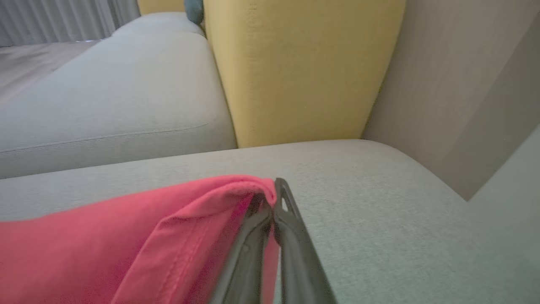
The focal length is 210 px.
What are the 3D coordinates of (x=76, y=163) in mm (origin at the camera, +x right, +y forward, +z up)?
(-380, 395, 10)

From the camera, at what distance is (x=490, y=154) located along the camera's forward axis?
0.321 meters

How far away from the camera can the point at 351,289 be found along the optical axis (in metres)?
0.171

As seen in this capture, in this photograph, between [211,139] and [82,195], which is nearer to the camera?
[82,195]

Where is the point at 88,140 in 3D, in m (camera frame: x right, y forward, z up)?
(-0.358, 0.397, 0.055)

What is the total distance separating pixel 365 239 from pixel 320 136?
293mm

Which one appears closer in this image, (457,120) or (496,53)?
(496,53)

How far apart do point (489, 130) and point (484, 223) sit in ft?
0.569

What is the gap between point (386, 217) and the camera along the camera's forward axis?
0.766 ft

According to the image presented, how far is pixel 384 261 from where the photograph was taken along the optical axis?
192 mm

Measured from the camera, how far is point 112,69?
1.955 feet

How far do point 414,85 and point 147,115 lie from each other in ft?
1.756

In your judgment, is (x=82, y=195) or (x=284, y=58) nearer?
(x=82, y=195)

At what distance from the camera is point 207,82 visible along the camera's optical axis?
0.611 m

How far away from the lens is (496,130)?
30.5 centimetres

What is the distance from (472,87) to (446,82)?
0.121 feet

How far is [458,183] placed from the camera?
14.02 inches
